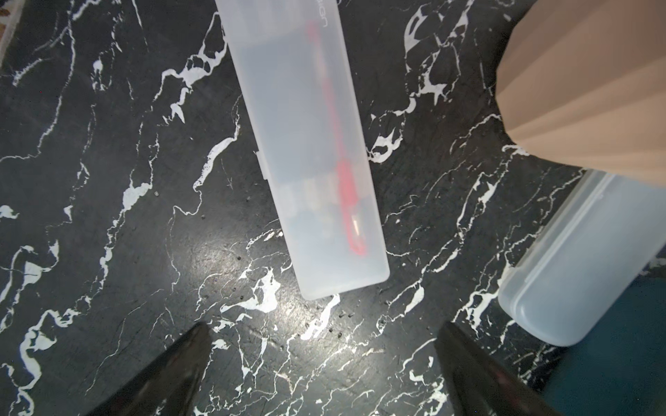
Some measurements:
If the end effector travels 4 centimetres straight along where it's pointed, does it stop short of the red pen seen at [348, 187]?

yes

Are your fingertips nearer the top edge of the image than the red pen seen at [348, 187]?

no

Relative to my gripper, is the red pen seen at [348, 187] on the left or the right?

right

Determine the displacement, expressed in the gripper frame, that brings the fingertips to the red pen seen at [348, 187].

right: 1.5 centimetres / up: 2.6 centimetres / forward: 8.1 centimetres

